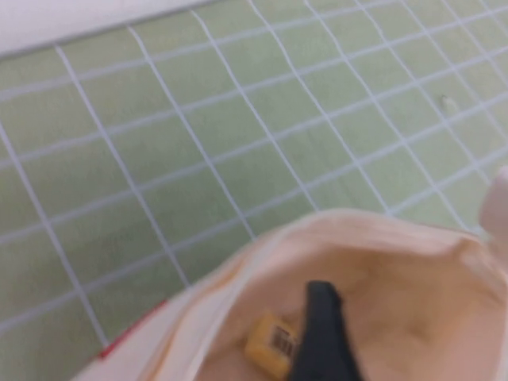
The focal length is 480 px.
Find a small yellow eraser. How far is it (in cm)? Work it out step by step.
Pixel: (271, 347)
Edges: (259, 365), (289, 325)
Apparent span = √((289 - 259)² + (365 - 325)²) = 50 px
Actual span ≈ 2.7 cm
Distance from the camera = focal length · actual span / apparent span = 480 · 2.7 / 50 = 25.9 cm
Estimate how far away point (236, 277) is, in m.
0.174
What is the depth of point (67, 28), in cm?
32.3
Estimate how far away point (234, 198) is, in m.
0.313
